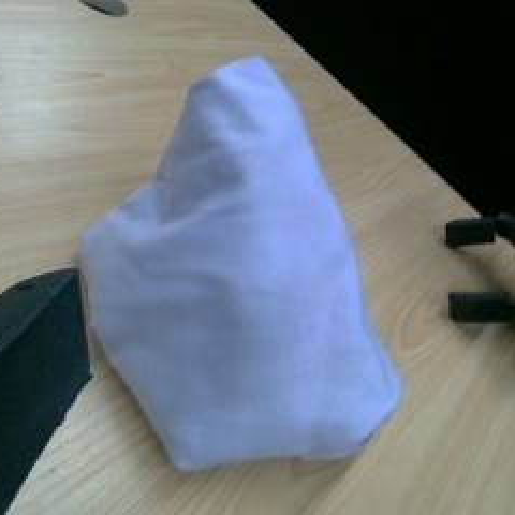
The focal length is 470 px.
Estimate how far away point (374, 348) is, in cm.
18.0
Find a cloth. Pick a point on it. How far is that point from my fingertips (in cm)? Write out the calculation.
Where the fingertips would meet: at (291, 288), depth ≈ 11.4 cm
Cloth: at (245, 269), depth ≈ 16.3 cm
Forward = object depth - fingertip depth = 16.3 - 11.4 = 4.9 cm
Right of the fingertips ≈ -1.2 cm
Down from the fingertips ≈ -0.3 cm
Straight-line distance = √(forward² + right² + down²) = √(4.9² + (-1.2)² + (-0.3)²) = 5.1 cm
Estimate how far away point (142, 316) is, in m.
0.177
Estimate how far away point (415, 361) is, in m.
0.295
